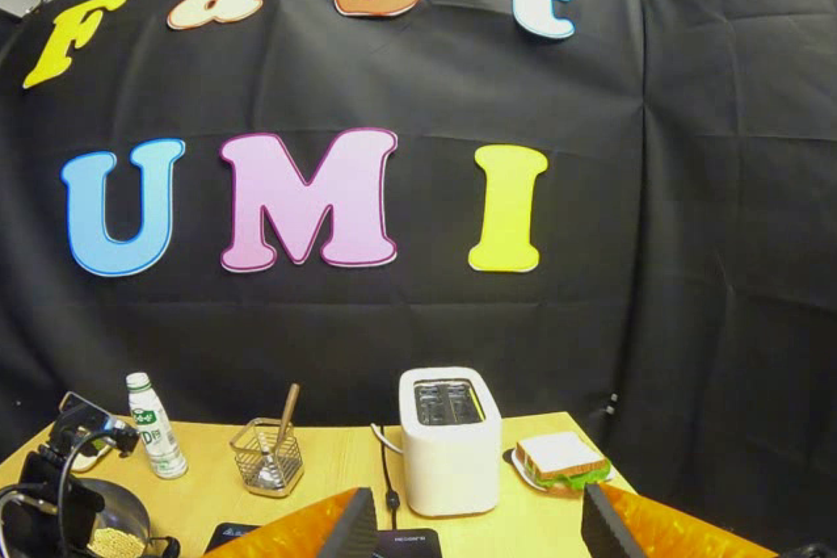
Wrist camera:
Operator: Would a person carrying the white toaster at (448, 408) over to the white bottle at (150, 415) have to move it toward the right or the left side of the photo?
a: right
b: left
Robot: b
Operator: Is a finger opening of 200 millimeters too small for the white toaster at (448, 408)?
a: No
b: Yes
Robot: a
